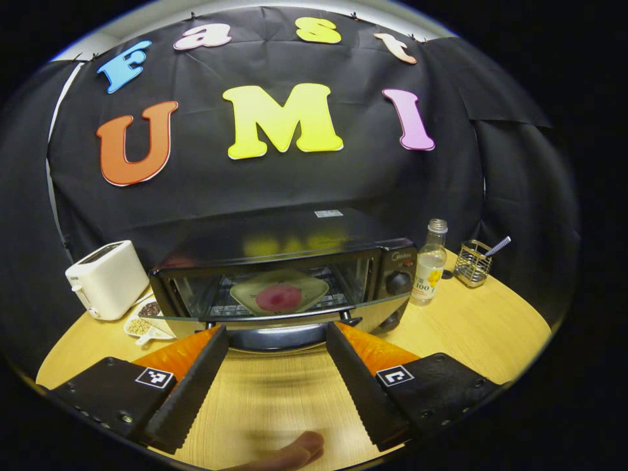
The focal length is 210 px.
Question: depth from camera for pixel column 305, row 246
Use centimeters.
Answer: The camera sees pixel column 305, row 246 at a depth of 23.1 cm.

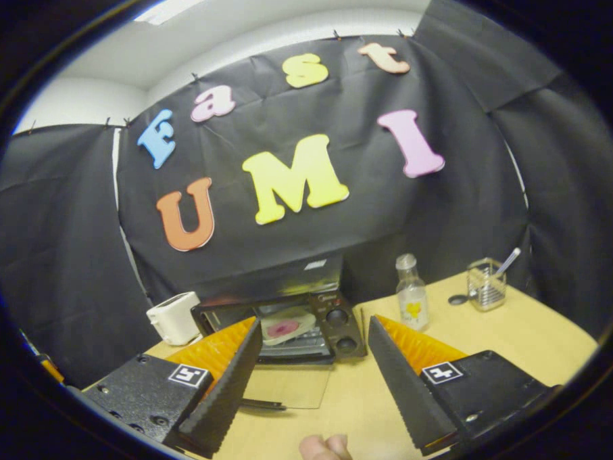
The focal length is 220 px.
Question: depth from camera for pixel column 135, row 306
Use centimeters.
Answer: The camera sees pixel column 135, row 306 at a depth of 68.3 cm.

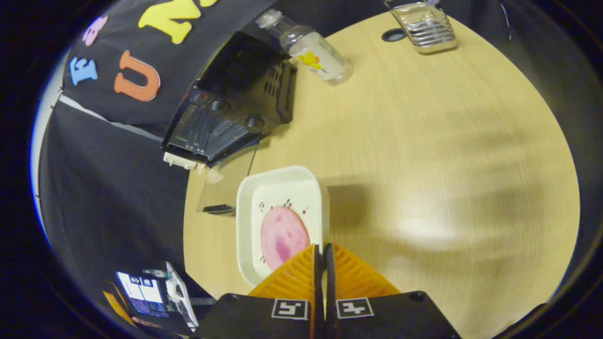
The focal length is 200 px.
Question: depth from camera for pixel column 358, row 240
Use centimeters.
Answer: The camera sees pixel column 358, row 240 at a depth of 21.1 cm.

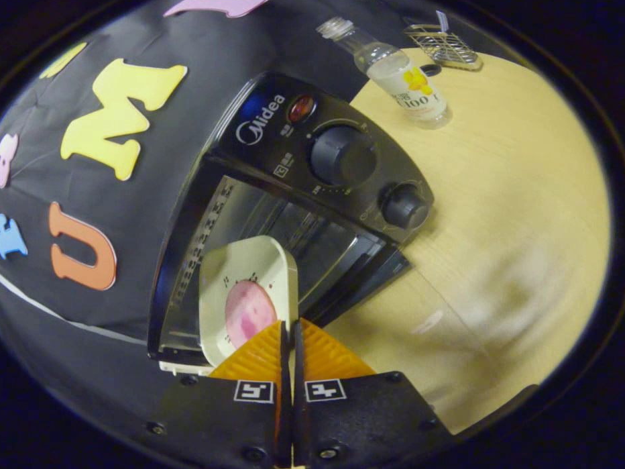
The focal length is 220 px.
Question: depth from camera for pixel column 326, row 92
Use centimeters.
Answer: The camera sees pixel column 326, row 92 at a depth of 8.7 cm.

